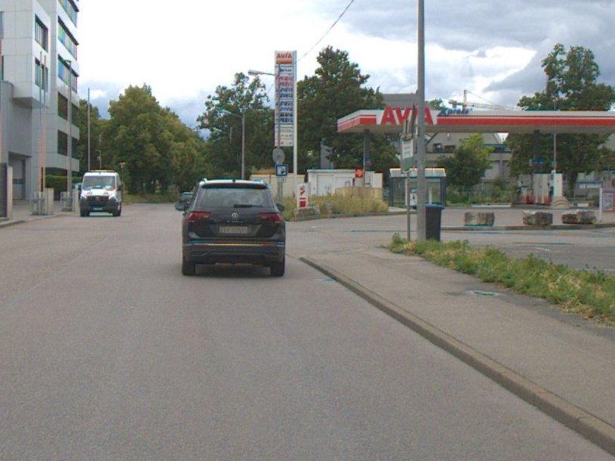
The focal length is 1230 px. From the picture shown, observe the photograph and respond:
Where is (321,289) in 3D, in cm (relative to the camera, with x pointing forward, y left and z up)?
(1906, -20, -86)

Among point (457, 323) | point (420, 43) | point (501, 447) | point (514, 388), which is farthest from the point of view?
point (420, 43)

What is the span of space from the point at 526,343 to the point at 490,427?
152 inches

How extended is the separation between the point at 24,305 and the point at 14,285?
10.3 feet

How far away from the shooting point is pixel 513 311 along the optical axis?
1472 centimetres

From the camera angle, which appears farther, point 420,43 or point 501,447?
point 420,43

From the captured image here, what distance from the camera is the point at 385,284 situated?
18773mm

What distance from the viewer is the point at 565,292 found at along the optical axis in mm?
16140

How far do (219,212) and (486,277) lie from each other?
4.51 metres

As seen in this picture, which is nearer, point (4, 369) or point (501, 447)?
point (501, 447)

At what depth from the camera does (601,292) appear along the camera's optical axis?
623 inches

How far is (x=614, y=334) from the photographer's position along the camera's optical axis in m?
12.6

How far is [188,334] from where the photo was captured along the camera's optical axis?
42.4 feet

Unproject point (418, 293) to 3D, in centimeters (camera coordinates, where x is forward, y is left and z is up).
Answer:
(1742, -154, -84)

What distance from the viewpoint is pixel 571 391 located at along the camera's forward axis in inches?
366

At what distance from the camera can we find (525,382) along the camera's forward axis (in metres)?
9.77

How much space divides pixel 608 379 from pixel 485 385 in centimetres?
97

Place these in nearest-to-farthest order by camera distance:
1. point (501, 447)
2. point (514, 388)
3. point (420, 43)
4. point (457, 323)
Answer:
point (501, 447) → point (514, 388) → point (457, 323) → point (420, 43)

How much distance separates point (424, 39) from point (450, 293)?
1131 cm

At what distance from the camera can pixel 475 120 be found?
239 ft

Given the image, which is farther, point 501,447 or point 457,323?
point 457,323

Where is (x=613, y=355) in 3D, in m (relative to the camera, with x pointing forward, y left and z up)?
(11.20, -2.70, -1.05)

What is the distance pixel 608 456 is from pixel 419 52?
2051cm
